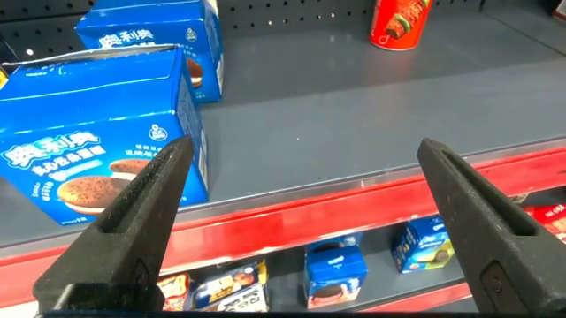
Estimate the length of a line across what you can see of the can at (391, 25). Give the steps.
Actual size ~ 6.2 cm
Opposite edges: (371, 25), (424, 25)
Size in the image = 424 - 371 = 53 px
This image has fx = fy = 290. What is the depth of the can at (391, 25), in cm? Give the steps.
Depth = focal length * actual size / size in the image = 290 * 6.2 / 53 = 33.9 cm
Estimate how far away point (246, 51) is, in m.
0.369
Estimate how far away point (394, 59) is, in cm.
35.5
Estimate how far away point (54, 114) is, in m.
0.157
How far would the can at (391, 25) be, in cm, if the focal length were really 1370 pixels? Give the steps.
Depth = focal length * actual size / size in the image = 1370 * 6.2 / 53 = 160.3 cm
